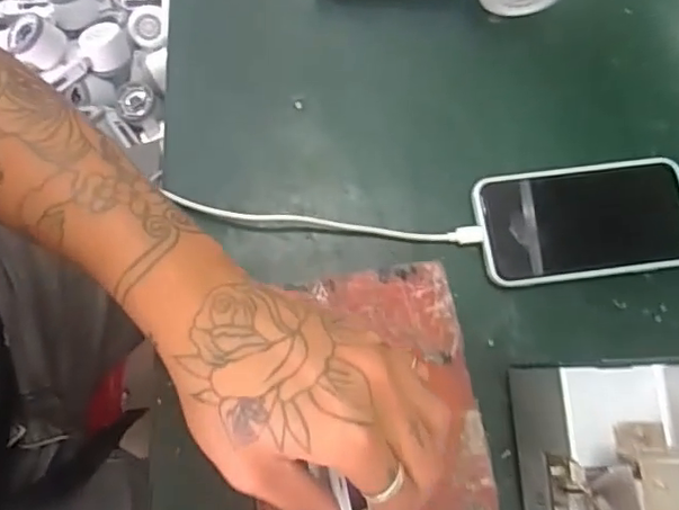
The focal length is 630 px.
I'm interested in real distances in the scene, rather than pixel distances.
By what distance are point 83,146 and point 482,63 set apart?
297 mm

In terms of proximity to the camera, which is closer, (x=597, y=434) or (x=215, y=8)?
(x=597, y=434)

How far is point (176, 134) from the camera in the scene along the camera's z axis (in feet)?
1.419

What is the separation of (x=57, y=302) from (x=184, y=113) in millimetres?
216

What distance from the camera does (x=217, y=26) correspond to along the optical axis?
456mm

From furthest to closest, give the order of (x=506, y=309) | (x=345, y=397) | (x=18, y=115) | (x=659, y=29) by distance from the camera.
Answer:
(x=659, y=29)
(x=506, y=309)
(x=18, y=115)
(x=345, y=397)

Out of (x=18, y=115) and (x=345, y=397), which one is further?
(x=18, y=115)

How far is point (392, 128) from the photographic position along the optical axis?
0.454 m

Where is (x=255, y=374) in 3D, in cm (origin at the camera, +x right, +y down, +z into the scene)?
(-3.6, 4.9, 27.0)

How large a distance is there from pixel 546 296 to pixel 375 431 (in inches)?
8.03

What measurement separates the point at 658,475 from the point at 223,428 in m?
0.205

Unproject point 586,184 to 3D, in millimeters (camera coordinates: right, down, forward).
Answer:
(166, -50, 444)

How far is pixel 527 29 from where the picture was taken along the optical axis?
18.67 inches

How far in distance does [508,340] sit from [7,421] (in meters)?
0.380

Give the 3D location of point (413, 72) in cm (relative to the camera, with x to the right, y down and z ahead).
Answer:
(5.4, -13.6, 46.3)

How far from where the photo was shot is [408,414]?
11.29 inches

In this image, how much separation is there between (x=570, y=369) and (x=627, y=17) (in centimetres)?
29.2

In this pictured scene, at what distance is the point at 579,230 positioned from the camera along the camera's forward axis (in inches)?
17.25

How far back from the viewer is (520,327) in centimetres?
43.1

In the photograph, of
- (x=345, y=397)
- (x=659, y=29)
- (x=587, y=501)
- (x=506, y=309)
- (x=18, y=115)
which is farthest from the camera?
(x=659, y=29)

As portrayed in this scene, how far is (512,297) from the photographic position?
432 millimetres

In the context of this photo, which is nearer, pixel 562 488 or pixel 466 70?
pixel 562 488

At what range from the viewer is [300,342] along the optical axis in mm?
277
